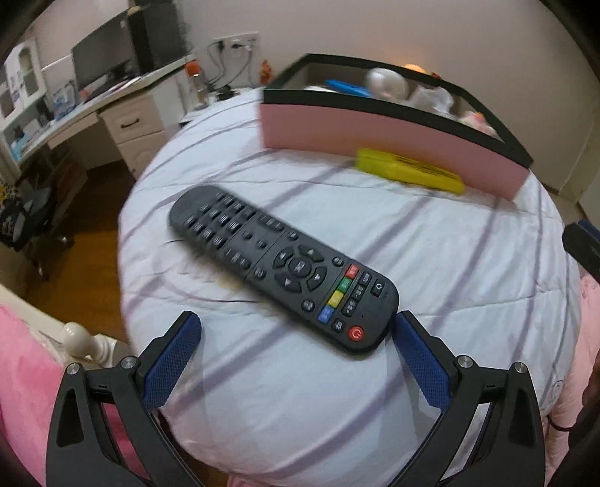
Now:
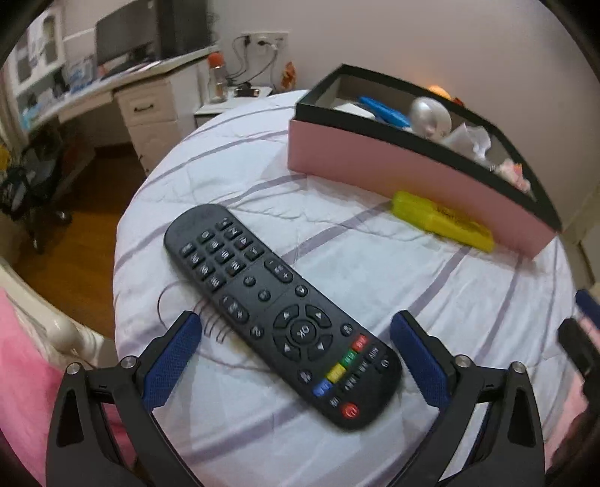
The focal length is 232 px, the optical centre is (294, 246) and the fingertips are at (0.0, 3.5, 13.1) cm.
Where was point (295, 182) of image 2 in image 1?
[269, 155]
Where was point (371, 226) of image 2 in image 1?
[336, 180]
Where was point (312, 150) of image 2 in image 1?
[281, 126]
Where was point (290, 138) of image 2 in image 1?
[261, 120]
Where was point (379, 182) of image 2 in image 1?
[344, 145]
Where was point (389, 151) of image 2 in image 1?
[349, 116]
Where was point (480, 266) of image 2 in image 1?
[451, 205]
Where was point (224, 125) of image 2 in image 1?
[205, 122]
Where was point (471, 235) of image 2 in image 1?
[438, 179]
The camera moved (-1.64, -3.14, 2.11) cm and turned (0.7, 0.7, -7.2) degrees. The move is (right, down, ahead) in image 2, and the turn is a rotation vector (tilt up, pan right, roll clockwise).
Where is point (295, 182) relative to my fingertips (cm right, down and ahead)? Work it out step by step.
Match in image 1: (269, 155)
Lens distortion: too large to triangulate
Estimated depth ≈ 17.4 cm
Right of the camera ≈ 0.1 cm
Down from the camera ≈ -5.0 cm
Offset = (right, down, depth) − fingertips = (0.1, -5.0, 17.4) − (0.0, 3.5, 13.1) = (0.1, -8.5, 4.3) cm
Would closing now pinch that exact spot? no
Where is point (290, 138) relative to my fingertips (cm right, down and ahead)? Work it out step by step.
Match in image 1: (261, 120)
Lens distortion: too large to triangulate
Estimated depth ≈ 16.0 cm
Right of the camera ≈ -0.3 cm
Down from the camera ≈ -8.1 cm
Offset = (right, down, depth) − fingertips = (-0.3, -8.1, 16.0) − (0.0, 3.5, 13.1) = (-0.3, -11.6, 2.9) cm
Would closing now pinch that exact spot? no
